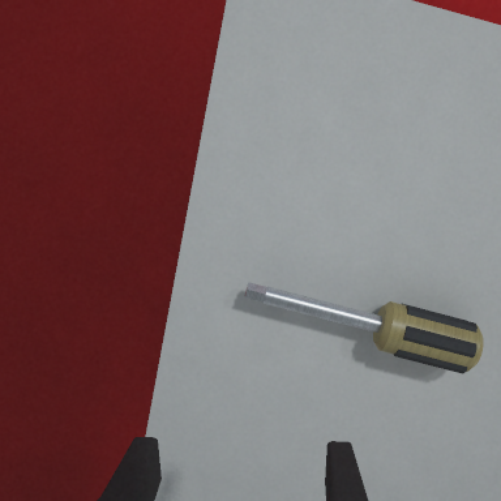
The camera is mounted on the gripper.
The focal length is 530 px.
Which way is the surface at <308, 91> from the hand, and how far along each of the hand's axes, in inches?
Answer:
right: 0.7 inches, up: 2.5 inches, forward: 6.4 inches
Which way is the screwdriver from the fingertips, left or right, and how far, in inches?
Answer:
right: 2.3 inches
Would the screwdriver remain out ahead of the end effector after it moves 8.6 inches forward? Write 1 for yes and 0 for no.
Answer:
0
Is the surface at <286, 381> still farther away than 10 inches along the line the tool tip is pointing? Write 1 for yes and 0 for no.
Answer:
0
Must the end effector translate rightward to align with the surface at <305, 222>? Write 1 for yes and 0 for no.
Answer:
1
Along the gripper's axis, how far is the surface at <305, 222> ahead of the jaws, in inches?
Answer:
6.4 inches
